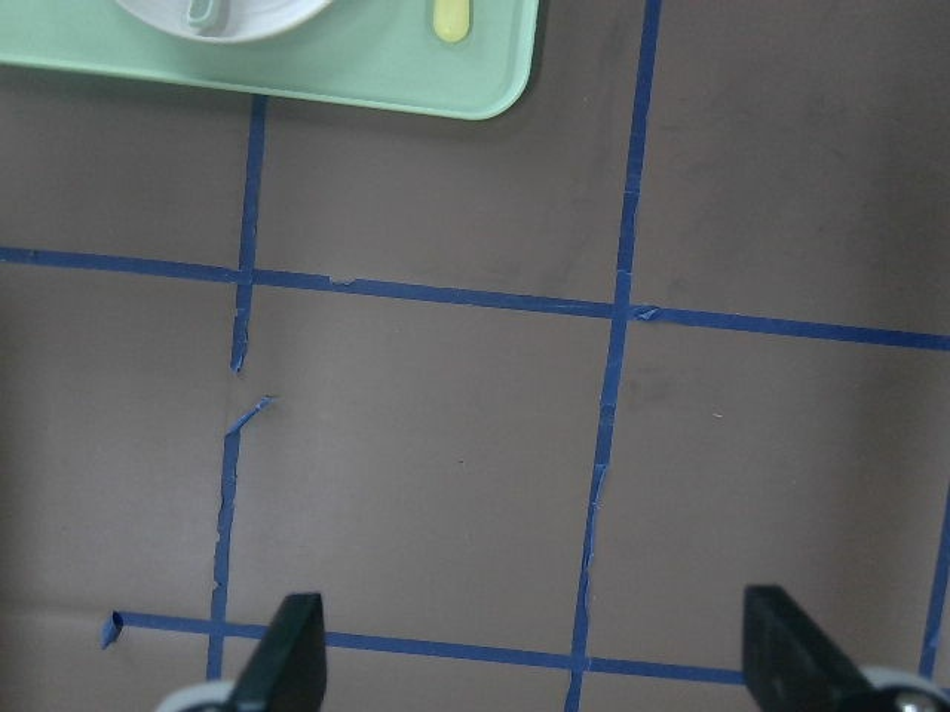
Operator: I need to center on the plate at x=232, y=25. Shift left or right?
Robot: left
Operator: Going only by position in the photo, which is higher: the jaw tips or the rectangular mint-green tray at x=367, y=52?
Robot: the rectangular mint-green tray at x=367, y=52
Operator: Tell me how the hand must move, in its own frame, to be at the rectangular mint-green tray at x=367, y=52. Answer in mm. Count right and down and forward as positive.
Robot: (-84, -221, 297)
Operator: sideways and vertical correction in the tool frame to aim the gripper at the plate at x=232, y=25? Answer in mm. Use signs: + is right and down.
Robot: (-169, -237)
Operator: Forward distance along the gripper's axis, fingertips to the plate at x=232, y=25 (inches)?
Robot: 11.6
